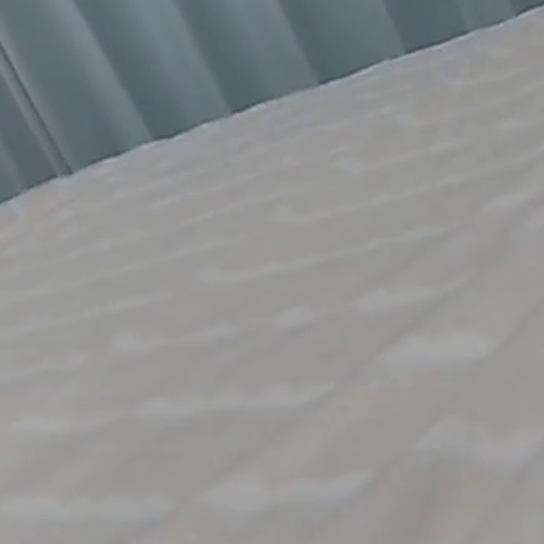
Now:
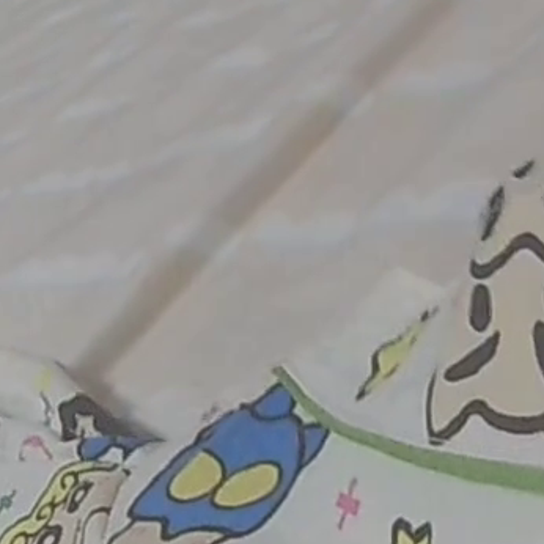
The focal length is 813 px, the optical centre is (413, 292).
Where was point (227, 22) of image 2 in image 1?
[56, 533]
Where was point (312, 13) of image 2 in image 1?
out of view
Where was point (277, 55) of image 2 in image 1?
out of view
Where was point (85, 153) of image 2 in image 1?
out of view
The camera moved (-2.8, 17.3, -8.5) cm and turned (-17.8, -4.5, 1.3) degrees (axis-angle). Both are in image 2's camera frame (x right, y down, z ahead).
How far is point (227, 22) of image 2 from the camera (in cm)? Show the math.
Match in image 1: (56, 533)
Lens distortion: too large to triangulate
Estimated depth ≈ 50.0 cm
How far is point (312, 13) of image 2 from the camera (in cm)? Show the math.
Match in image 1: out of view, so can't triangulate
Estimated depth ≈ 43.4 cm
